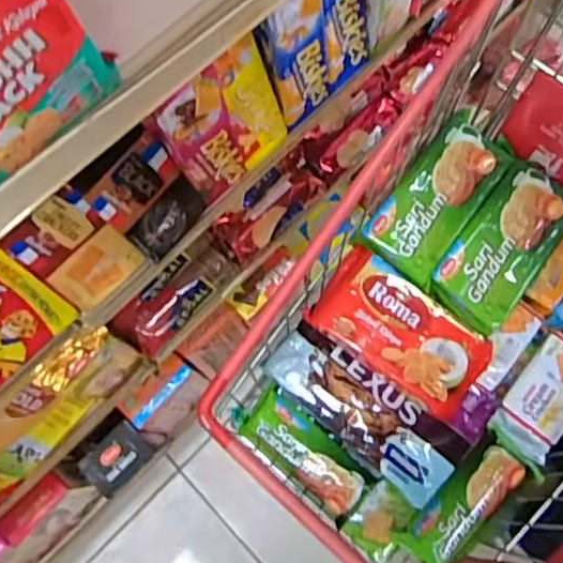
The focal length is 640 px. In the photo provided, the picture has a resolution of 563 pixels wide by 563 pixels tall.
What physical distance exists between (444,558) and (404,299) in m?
0.279

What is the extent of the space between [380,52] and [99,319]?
16.86 inches

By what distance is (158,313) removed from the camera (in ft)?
2.866

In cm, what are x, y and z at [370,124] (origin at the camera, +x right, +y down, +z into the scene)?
(13.0, -22.7, 91.0)

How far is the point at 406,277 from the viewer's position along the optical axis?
0.752 metres

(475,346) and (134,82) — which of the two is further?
(475,346)

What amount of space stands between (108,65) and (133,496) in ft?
3.527

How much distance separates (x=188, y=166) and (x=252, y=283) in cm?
45.4

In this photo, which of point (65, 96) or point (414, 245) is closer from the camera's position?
point (65, 96)

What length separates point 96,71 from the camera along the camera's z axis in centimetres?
41.6

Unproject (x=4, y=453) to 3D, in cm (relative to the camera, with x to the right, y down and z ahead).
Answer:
(-34.8, 21.4, 84.7)

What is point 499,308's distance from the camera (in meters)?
0.721

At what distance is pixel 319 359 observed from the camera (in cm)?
76.2

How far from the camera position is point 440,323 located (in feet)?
2.411

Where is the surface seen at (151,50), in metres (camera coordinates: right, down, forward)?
(-0.092, -0.164, 0.450)

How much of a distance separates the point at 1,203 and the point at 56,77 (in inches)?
3.75

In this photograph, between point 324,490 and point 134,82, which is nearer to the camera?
point 134,82

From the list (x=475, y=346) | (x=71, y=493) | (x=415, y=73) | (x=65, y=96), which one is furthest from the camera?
(x=71, y=493)

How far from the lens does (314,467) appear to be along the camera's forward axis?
0.743m

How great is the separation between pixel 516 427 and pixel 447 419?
90 mm

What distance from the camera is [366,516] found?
77.4 cm

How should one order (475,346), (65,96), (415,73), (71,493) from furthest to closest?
(71,493) → (415,73) → (475,346) → (65,96)

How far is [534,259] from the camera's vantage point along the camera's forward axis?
2.475 feet
